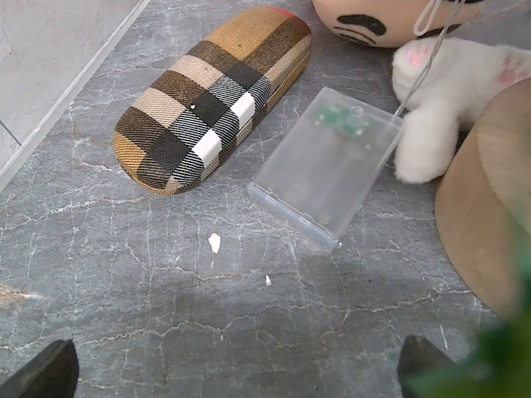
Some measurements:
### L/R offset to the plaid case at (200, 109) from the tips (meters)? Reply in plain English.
With respect to the gripper tips, the lateral displacement of the plaid case at (200, 109) is 0.021 meters to the left.

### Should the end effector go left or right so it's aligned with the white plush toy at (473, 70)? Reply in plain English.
The white plush toy at (473, 70) is positioned to the gripper's right.

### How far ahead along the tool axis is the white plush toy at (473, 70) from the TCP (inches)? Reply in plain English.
Along where the gripper points, the separation between its tips and the white plush toy at (473, 70) is 4.9 inches.

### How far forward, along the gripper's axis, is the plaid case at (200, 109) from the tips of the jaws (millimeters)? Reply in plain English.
Along the tool axis, the plaid case at (200, 109) sits beyond the tool tip by 123 millimeters.

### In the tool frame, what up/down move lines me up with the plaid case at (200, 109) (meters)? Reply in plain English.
In the end effector's frame, the vertical correction needed to align with the plaid case at (200, 109) is 0.034 meters up.

